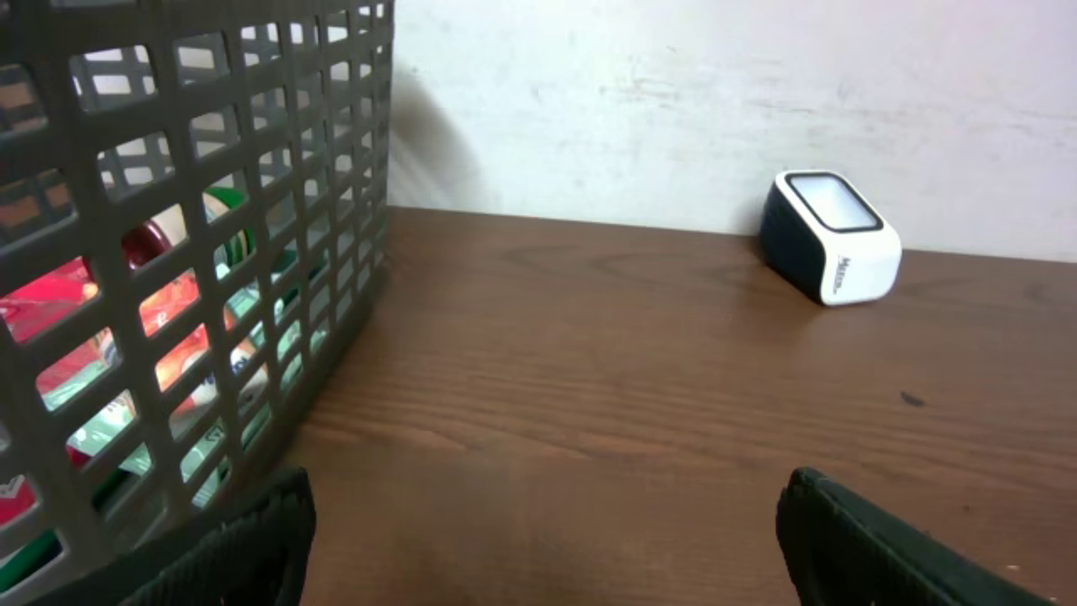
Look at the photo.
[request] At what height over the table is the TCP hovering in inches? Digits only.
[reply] 6.5
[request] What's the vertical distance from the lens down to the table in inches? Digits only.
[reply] 9.6
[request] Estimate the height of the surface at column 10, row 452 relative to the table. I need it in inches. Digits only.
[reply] 5.4
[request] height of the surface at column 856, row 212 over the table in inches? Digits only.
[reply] 2.7
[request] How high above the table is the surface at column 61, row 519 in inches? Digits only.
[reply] 4.3
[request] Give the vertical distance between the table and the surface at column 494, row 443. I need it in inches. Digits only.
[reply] 0.0
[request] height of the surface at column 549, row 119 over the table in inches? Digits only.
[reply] 4.2
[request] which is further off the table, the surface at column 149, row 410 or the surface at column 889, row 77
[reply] surface at column 889, row 77
